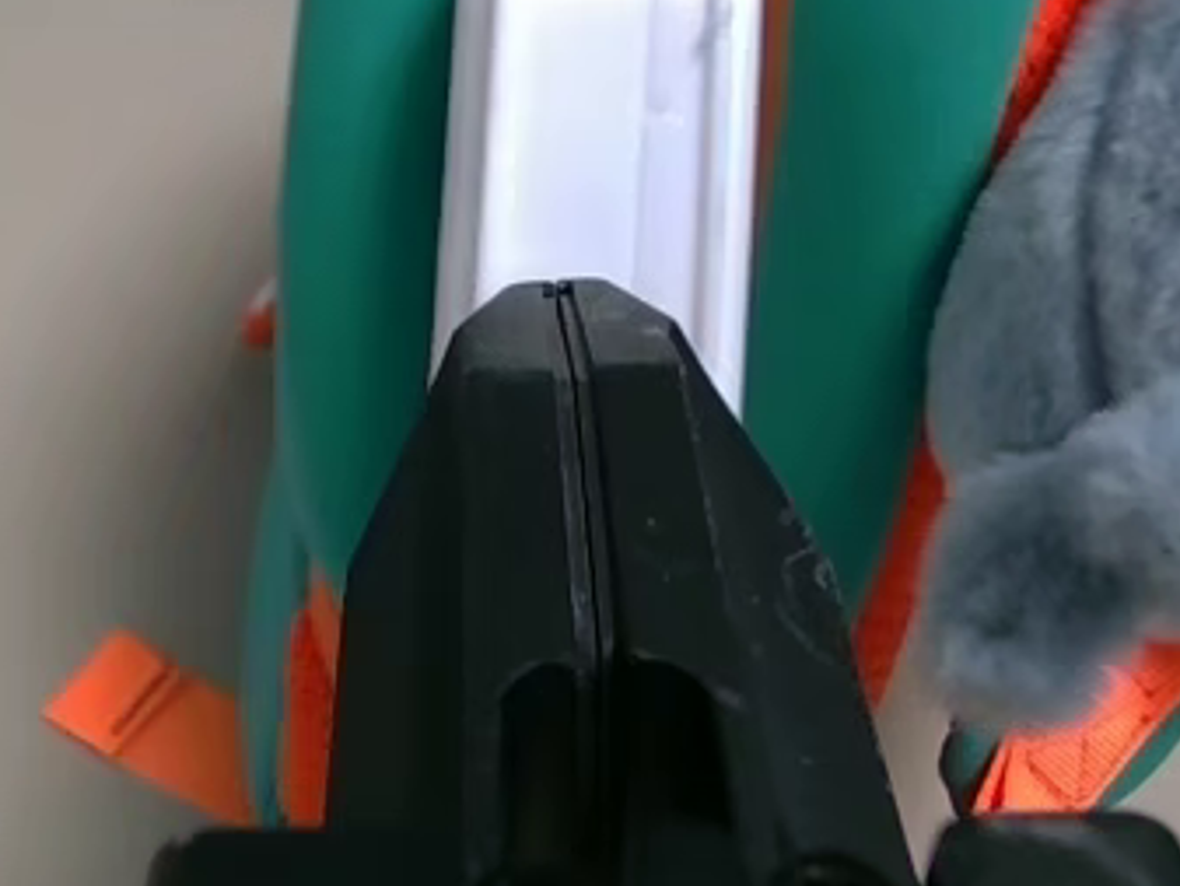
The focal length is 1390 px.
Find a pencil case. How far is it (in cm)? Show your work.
Pixel: (607, 103)
Edges: (450, 119), (753, 140)
Size in the image = √((753 − 450)² + (140 − 119)²) = 304 px
Actual size ≈ 2.8 cm
Depth = focal length × actual size / size in the image = 1390 × 2.8 / 304 = 12.8 cm
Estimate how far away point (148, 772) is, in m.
0.283
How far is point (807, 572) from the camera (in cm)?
8.4
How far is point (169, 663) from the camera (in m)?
0.303
